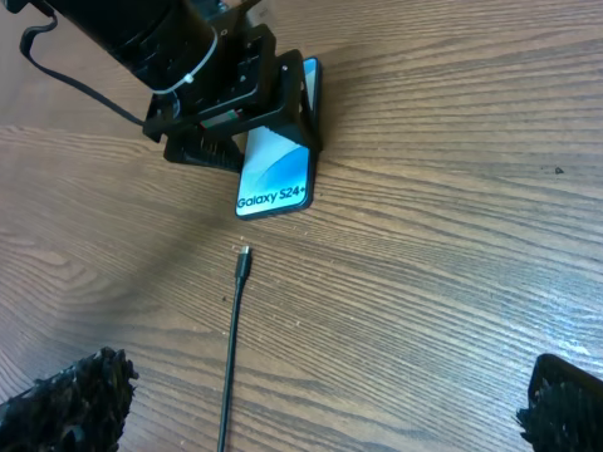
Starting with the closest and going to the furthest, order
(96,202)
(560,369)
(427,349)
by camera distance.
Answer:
(560,369), (427,349), (96,202)

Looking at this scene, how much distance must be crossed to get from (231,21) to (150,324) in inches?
10.42

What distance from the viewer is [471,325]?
0.761 ft

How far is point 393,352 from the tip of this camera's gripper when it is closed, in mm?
170

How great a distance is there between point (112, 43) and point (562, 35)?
0.29m

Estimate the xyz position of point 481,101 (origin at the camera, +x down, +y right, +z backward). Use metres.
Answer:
(-0.090, 0.131, -0.283)

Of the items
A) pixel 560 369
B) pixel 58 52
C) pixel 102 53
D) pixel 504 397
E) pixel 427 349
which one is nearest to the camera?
pixel 560 369

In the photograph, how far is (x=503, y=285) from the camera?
23.0cm

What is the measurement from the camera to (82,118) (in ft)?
2.06

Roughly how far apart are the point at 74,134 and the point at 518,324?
2.075 feet

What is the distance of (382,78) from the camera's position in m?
0.34

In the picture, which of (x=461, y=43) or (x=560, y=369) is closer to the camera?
(x=560, y=369)

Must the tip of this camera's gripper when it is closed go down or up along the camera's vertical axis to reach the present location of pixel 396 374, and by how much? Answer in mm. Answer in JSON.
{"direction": "down", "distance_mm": 57}

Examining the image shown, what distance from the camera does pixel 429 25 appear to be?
337mm

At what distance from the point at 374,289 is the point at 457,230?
0.221 feet

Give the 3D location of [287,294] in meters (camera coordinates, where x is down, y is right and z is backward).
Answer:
(0.052, -0.010, -0.311)

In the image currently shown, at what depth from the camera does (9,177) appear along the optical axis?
687 millimetres

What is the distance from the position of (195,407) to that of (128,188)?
0.897ft

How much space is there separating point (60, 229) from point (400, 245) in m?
0.45

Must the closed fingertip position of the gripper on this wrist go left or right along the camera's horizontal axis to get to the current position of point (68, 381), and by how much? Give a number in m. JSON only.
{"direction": "left", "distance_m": 0.050}

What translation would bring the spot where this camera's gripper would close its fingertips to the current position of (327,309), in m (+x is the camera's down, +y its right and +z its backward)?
(0.025, 0.011, -0.193)

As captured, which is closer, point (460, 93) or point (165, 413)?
point (460, 93)

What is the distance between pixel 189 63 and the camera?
254 millimetres

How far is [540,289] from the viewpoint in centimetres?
21.9

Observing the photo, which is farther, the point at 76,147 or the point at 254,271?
the point at 76,147

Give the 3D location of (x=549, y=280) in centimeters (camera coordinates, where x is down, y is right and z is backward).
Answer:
(3.1, 14.0, -21.8)

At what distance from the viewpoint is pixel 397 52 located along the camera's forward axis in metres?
0.34
